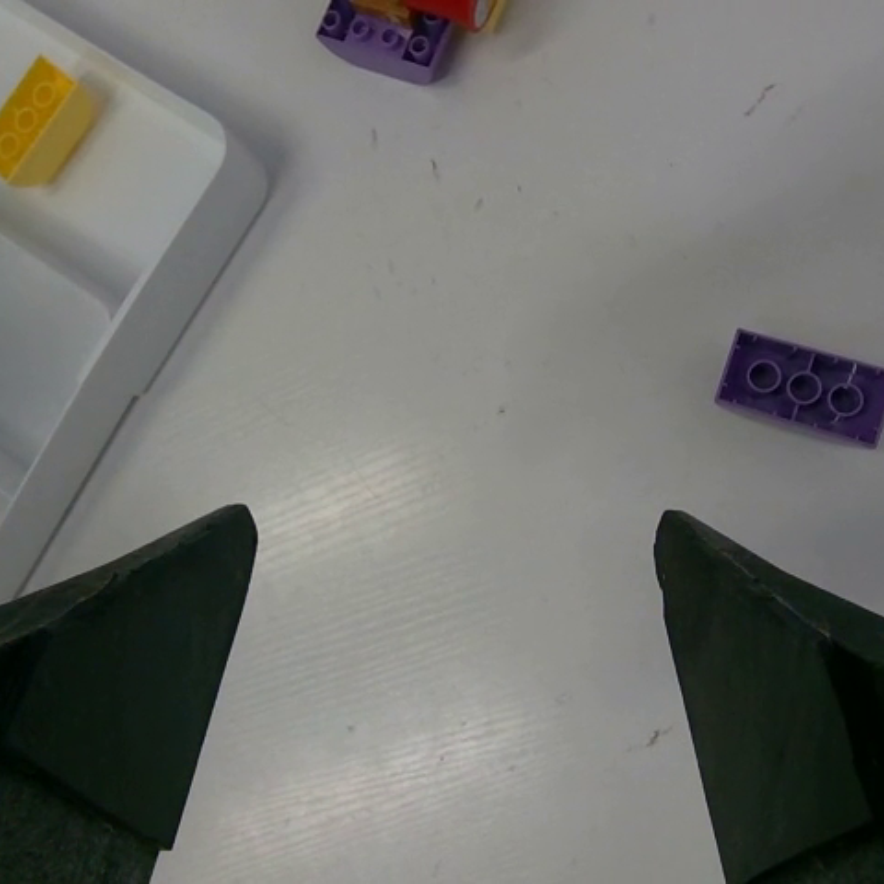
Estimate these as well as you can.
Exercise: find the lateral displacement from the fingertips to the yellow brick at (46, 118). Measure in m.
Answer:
left by 0.22 m
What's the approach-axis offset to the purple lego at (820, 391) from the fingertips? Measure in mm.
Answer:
118 mm
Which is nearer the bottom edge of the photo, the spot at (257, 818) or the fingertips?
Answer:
the spot at (257, 818)
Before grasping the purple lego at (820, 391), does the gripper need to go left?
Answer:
no
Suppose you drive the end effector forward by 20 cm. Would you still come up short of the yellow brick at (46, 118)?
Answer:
yes
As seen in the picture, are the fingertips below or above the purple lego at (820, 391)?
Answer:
below
